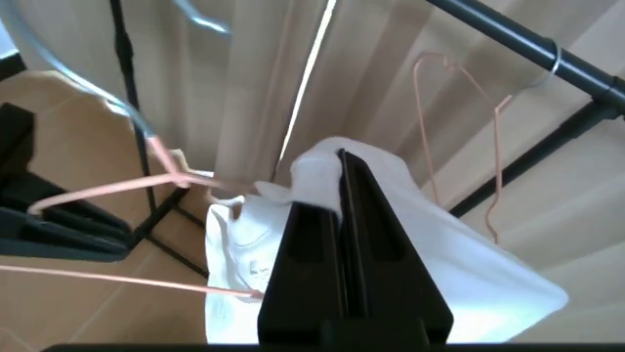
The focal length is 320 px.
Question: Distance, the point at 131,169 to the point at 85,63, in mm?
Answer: 472 mm.

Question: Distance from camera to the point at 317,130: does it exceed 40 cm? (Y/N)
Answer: Y.

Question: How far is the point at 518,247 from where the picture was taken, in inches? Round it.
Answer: 33 in.

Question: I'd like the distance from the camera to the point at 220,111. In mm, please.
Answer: 1056 mm.

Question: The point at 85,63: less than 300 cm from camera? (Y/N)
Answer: Y.

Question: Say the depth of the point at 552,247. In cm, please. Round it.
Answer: 78 cm.

